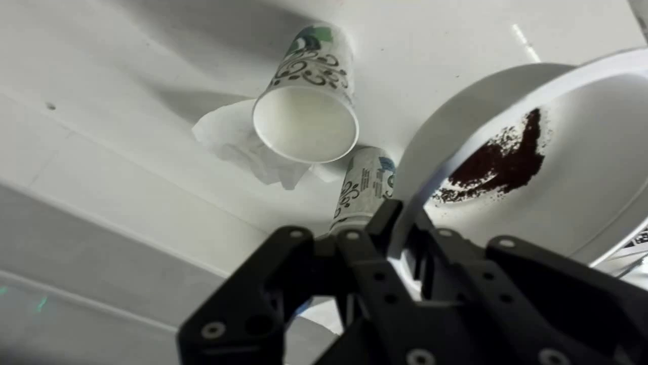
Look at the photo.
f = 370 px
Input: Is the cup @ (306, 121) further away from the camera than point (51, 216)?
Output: nope
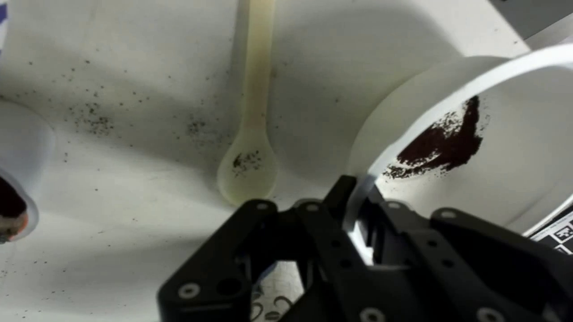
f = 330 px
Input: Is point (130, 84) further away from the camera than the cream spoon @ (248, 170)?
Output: nope
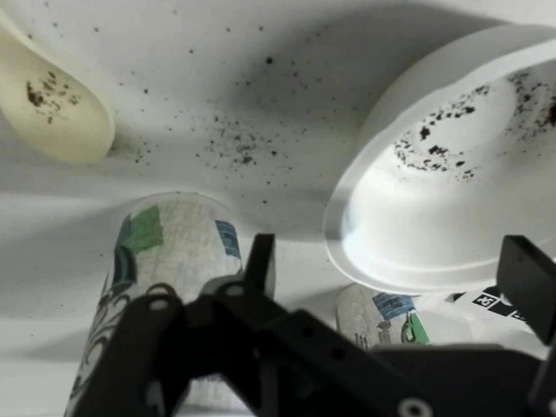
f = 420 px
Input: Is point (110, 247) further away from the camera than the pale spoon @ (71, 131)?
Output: yep
